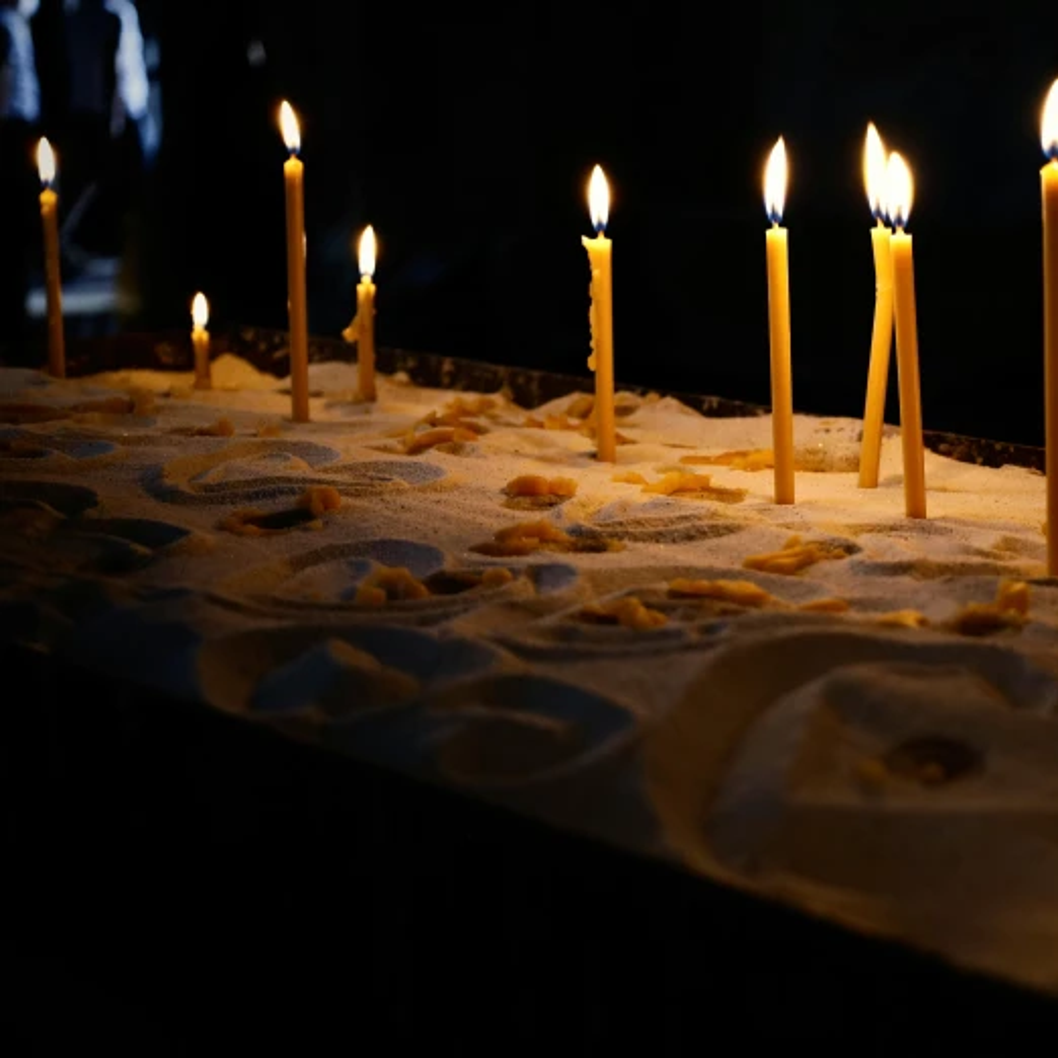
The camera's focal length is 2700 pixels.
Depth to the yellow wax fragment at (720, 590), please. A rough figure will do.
0.89 m
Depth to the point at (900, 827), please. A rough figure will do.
0.70 m
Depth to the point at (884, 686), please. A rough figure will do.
0.78 m
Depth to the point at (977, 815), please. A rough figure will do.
0.70 m
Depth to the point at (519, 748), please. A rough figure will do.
0.76 m
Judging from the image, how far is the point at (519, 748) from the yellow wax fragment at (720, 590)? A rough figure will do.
0.15 m
